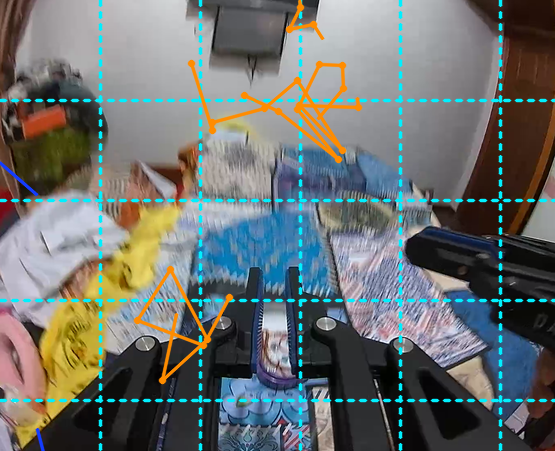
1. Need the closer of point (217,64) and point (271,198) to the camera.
Point (271,198)
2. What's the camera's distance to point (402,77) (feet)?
~4.4 feet
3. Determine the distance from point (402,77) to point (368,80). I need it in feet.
~0.9 feet
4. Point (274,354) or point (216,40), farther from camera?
Point (216,40)
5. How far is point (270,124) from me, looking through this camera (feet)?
~4.8 feet
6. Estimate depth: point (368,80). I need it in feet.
~4.4 feet
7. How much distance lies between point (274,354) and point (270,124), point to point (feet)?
~4.7 feet
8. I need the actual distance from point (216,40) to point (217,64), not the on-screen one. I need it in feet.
~0.5 feet
